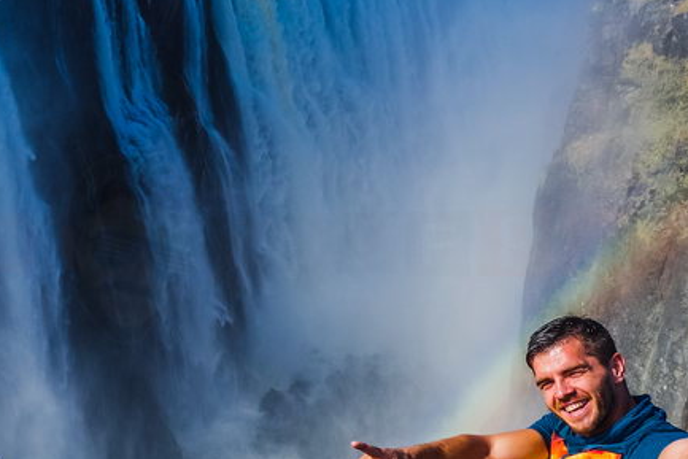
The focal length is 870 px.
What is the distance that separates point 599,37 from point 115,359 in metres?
14.7

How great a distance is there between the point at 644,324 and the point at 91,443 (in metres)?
13.8

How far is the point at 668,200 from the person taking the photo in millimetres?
17321

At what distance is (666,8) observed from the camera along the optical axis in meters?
18.8

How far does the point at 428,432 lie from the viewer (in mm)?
26953

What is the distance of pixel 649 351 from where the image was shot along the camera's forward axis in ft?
56.1

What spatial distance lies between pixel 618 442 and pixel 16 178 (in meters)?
20.1

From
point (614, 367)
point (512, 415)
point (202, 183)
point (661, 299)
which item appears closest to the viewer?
point (614, 367)

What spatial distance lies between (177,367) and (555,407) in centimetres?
2280

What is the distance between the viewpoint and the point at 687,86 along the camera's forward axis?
1813 centimetres

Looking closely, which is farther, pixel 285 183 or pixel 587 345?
pixel 285 183

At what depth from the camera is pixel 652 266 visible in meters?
17.4

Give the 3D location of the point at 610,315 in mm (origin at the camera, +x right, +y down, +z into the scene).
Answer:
(5245, 1731, 18350)

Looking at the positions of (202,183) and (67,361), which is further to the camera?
(202,183)

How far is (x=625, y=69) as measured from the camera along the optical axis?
1950 cm

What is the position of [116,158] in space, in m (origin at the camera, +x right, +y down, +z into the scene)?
(-6.24, -1.97, 23.22)

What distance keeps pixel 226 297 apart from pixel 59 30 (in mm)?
9816

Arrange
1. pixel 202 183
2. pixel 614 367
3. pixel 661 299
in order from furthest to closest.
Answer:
pixel 202 183 > pixel 661 299 > pixel 614 367

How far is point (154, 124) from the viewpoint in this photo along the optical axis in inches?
955

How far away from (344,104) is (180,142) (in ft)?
28.8

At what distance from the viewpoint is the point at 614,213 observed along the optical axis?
18.7 metres

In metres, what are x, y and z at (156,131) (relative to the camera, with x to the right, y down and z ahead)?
(-5.35, -2.81, 24.24)

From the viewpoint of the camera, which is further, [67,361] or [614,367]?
[67,361]
